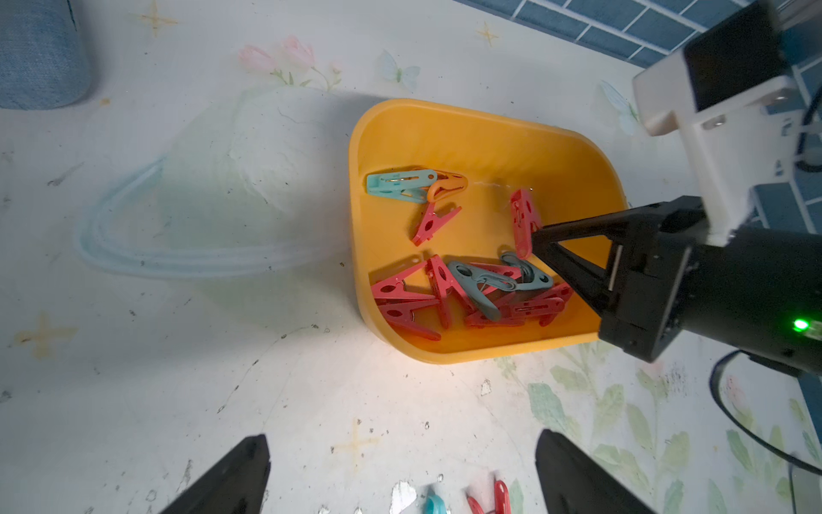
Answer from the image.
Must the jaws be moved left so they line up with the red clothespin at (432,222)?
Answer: No.
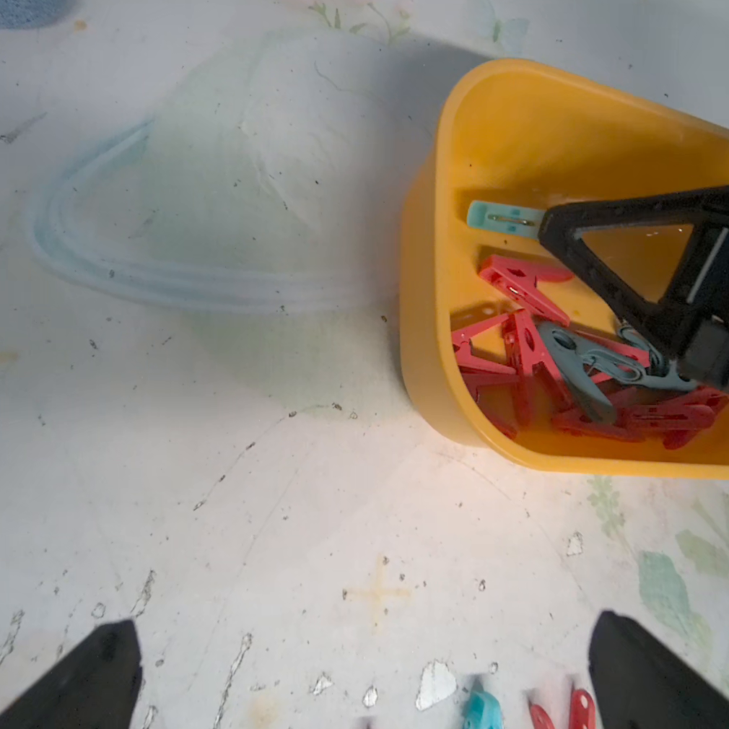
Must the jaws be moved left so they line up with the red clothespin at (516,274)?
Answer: No.
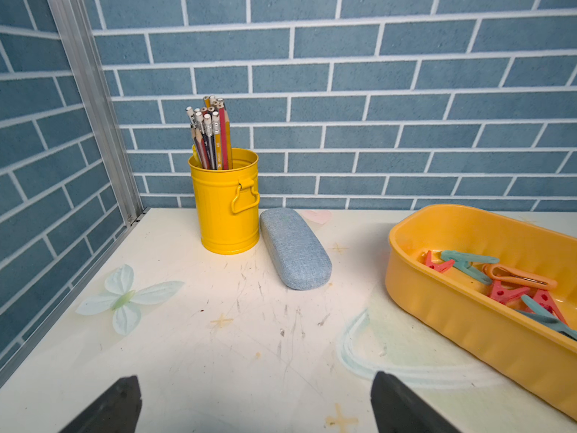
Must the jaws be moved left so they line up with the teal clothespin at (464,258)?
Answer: No.
